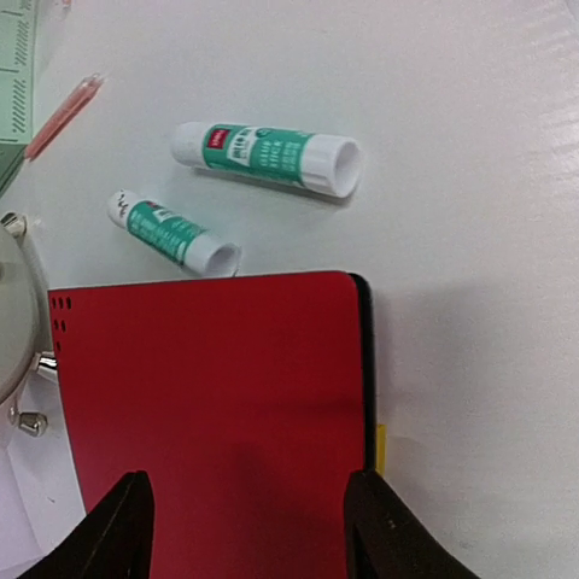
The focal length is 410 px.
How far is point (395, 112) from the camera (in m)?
0.122
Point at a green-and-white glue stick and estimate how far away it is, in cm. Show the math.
Location: (164, 229)
Edges: (163, 253), (182, 217)
Apparent span = sqrt((182 - 163)^2 + (253 - 217)^2) = 41 px
Physical span: about 1.8 cm
Distance from the camera = focal length * physical span / apparent span = 410 * 1.8 / 41 = 18.0 cm
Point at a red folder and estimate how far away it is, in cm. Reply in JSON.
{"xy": [228, 389], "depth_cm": 13.3}
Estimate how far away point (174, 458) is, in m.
0.162
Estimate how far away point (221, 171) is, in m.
0.175
